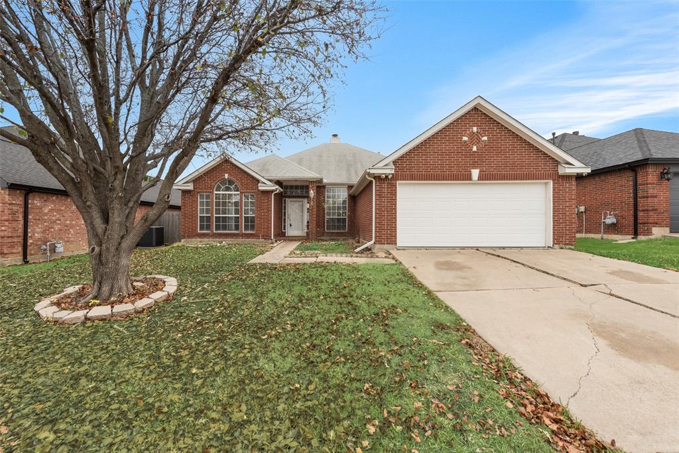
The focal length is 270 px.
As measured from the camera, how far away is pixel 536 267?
20.9ft

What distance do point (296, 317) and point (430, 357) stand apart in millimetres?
1894

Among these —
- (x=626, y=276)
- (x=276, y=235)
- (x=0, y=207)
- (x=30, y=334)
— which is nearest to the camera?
(x=30, y=334)

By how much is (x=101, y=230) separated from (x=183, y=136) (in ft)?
6.84

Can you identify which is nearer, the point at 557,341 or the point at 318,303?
the point at 557,341

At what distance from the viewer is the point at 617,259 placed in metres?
7.27

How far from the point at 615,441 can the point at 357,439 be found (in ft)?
5.56

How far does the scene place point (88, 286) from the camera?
499cm

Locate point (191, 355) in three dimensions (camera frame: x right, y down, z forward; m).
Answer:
(-1.58, 1.38, 2.87)

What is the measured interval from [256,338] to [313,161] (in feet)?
50.7

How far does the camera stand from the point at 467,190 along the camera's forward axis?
30.0 ft

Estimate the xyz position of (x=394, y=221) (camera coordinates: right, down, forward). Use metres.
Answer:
(1.89, -0.18, 9.14)

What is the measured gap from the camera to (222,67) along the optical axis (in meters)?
4.56

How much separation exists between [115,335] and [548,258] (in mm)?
9385

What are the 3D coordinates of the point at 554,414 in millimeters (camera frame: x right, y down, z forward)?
(1610, 1404, 2004)

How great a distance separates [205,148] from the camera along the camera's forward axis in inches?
237

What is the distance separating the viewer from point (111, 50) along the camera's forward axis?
4695mm

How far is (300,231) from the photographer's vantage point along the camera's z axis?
1573 cm

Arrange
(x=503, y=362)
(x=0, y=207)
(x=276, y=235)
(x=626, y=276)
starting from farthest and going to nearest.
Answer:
1. (x=276, y=235)
2. (x=0, y=207)
3. (x=626, y=276)
4. (x=503, y=362)

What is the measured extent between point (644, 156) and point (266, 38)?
52.8ft

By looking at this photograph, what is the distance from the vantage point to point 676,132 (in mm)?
14219

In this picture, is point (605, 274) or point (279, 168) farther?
point (279, 168)

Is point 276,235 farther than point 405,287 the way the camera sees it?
Yes
